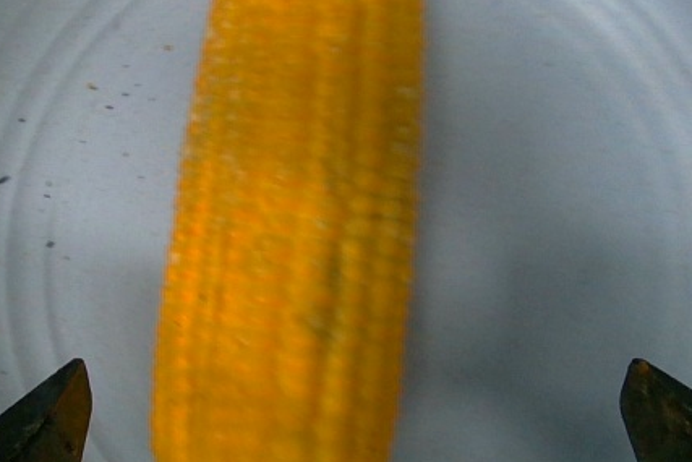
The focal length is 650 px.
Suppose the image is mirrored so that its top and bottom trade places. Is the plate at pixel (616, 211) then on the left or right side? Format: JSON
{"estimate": "right"}

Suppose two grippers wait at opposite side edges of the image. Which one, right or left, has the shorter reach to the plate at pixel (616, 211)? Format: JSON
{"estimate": "right"}

